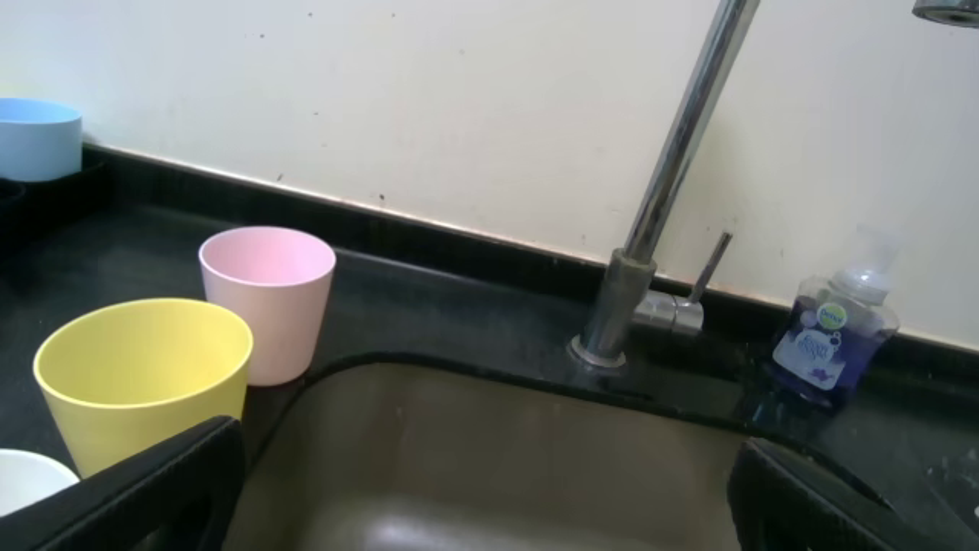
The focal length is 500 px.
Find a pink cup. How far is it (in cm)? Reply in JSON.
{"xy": [268, 300], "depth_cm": 27.8}
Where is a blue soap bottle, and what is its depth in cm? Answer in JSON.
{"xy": [834, 329], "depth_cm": 45.0}
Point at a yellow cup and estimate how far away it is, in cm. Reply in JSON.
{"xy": [144, 383], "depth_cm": 25.1}
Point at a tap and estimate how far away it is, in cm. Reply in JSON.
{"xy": [673, 170], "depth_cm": 37.9}
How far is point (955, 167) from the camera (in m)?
0.474
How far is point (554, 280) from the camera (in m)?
0.505
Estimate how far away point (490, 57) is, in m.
0.444
